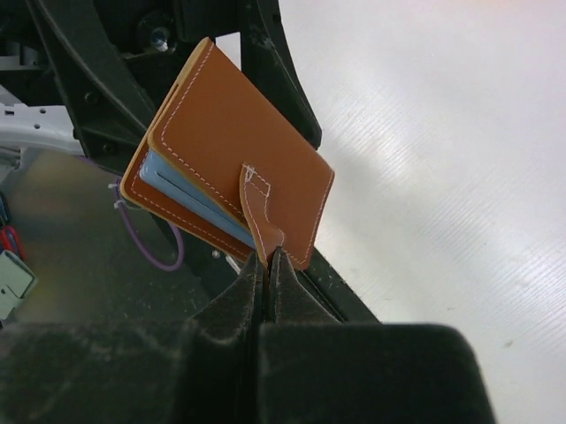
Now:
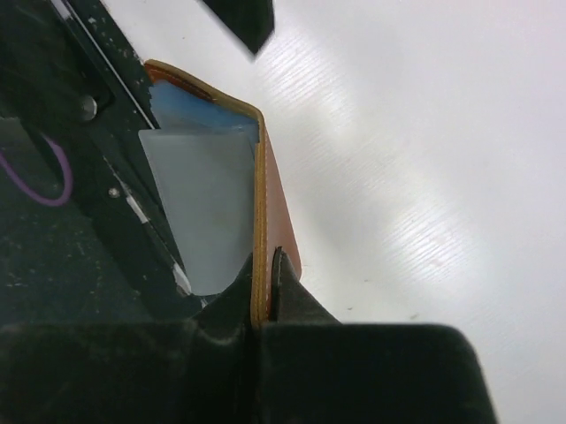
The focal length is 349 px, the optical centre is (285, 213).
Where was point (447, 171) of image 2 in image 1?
[512, 191]
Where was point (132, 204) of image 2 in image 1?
[230, 262]
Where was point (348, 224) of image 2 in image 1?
[421, 256]
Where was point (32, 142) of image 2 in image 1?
[156, 223]
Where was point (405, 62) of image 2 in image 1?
[447, 102]
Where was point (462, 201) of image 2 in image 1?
[535, 218]
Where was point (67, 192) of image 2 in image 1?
[180, 258]
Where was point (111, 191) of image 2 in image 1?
[214, 253]
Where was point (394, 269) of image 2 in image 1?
[477, 295]
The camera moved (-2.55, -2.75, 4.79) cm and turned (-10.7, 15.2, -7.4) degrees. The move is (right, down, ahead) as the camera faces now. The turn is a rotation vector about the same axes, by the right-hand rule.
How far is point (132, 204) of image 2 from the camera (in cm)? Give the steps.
Match in image 1: (230, 262)
Lens distortion: small
With the camera's turn undone = (230, 262) rotated by (10.7, -15.2, 7.4) degrees = (127, 183)
Disparity in y = 183 - 204 = -21 px
Pixels from centre = 183 - 213 = -30 px
Depth = (focal length * move down - pixels from centre * move ahead) / disparity = (349 * (-2.75) - (-30) * 4.79) / (-21) = (-959.75 - (-143.7)) / (-21) = -816.05 / (-21) = 38.9 cm
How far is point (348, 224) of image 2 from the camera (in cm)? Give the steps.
Match in image 1: (421, 256)
Lens distortion: small
With the camera's turn undone = (421, 256) rotated by (10.7, -15.2, 7.4) degrees = (320, 200)
Disparity in x = 320 - 348 = -28 px
Pixels from centre = 320 - 285 = 35 px
Depth = (focal length * move right - pixels from centre * move ahead) / disparity = (349 * (-2.55) - 35 * 4.79) / (-28) = (-889.95 - 167.65) / (-28) = -1057.6 / (-28) = 37.8 cm
